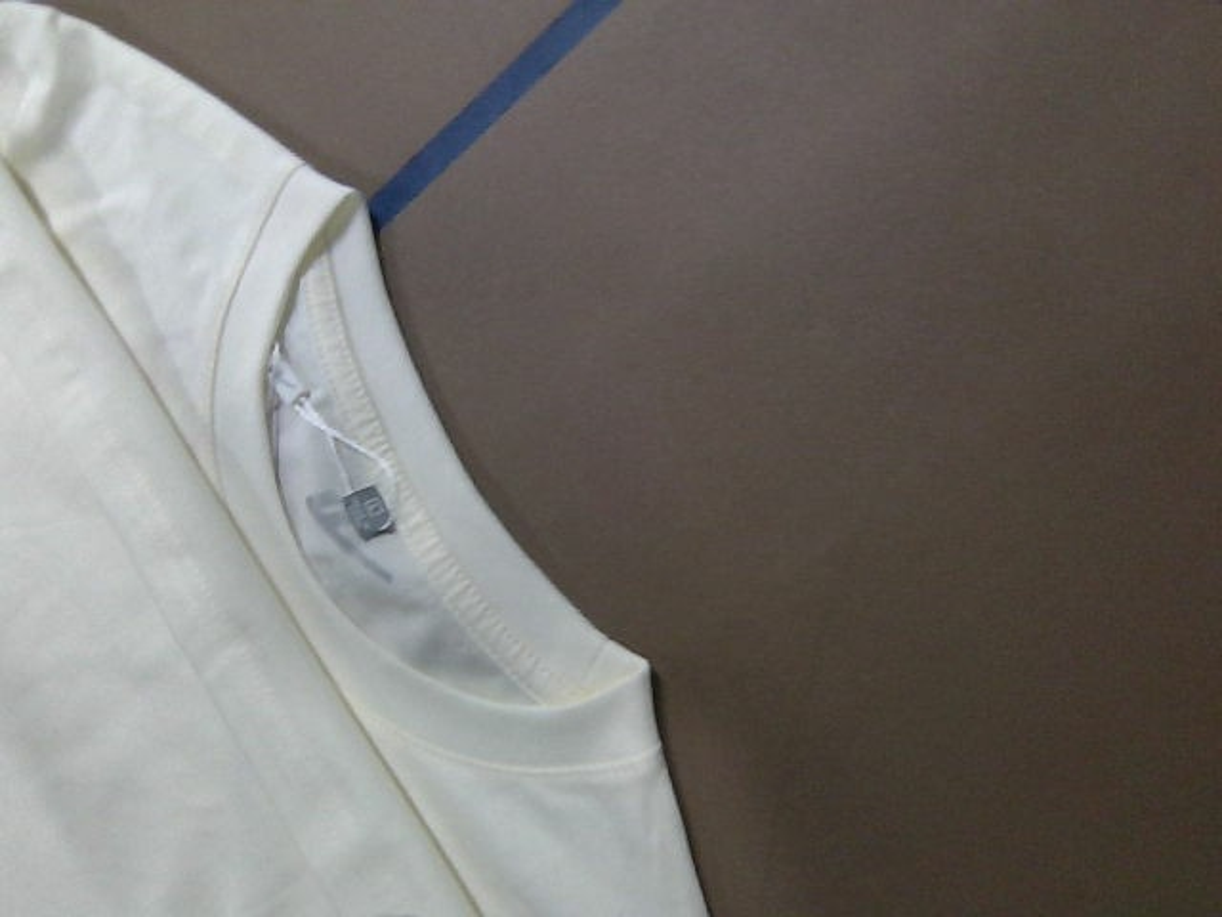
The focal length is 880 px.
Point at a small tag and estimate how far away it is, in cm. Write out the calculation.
Pixel: (367, 507)
Edge pixels: (357, 490), (379, 534)
Apparent span = sqrt((379 - 357)^2 + (534 - 490)^2) = 49 px
Actual span: about 1.5 cm
Depth = focal length * actual span / apparent span = 880 * 1.5 / 49 = 26.9 cm
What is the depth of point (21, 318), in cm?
30.8
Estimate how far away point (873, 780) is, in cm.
23.5
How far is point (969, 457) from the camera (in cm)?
22.7
